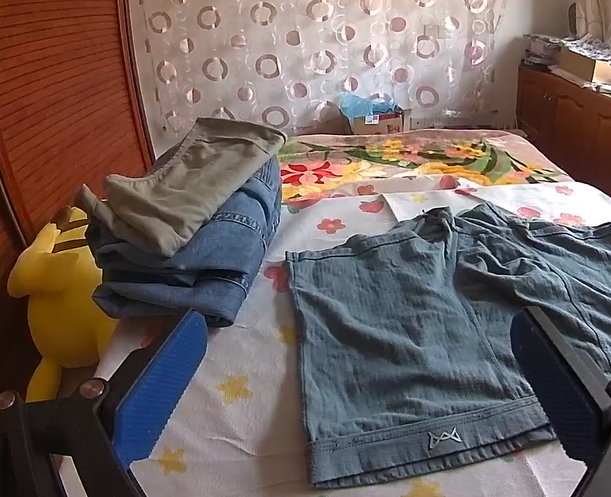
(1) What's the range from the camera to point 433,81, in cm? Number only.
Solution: 194.0
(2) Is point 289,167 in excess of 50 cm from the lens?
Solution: yes
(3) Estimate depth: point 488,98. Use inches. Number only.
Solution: 77.4
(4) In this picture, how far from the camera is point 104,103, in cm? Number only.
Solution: 94.4
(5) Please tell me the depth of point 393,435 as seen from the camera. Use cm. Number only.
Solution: 21.9
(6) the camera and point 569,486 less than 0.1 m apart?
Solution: no
